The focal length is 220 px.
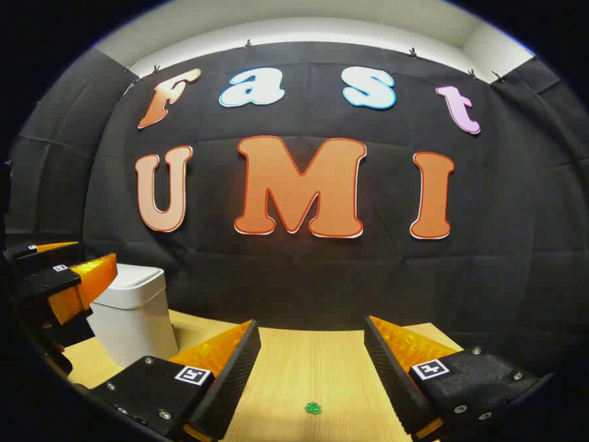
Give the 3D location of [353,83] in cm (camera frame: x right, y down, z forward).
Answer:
(18.2, -50.5, 52.1)

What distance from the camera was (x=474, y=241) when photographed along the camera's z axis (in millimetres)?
493

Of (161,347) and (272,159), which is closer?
(161,347)

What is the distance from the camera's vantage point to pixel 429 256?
526 millimetres

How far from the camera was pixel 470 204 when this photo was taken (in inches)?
19.05

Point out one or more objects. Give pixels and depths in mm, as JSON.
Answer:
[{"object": "bin", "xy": [136, 316], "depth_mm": 294}, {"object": "table", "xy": [303, 369], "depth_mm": 409}]

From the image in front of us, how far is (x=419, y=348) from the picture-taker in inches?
3.14

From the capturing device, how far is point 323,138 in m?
0.536

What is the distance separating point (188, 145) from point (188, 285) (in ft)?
1.785

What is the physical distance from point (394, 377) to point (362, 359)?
1.687 ft

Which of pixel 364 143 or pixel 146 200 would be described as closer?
pixel 364 143

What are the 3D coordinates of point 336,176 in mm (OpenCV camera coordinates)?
(108, -133, 535)

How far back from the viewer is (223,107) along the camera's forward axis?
0.581 metres

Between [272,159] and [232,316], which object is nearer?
[272,159]

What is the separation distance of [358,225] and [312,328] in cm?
40.7

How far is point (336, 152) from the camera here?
1.738 ft

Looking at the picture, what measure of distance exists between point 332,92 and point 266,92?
21.1 cm

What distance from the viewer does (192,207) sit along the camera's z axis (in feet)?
1.989
